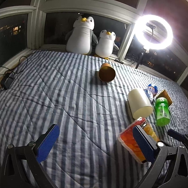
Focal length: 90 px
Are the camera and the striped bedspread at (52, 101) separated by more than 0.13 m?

yes

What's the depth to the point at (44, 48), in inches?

about 22.8 in

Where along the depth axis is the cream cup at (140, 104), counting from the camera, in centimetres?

about 24.9 cm

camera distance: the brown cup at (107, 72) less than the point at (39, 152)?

no

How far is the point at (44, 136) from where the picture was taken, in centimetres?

about 7.5 cm

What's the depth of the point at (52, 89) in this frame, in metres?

about 0.291 m

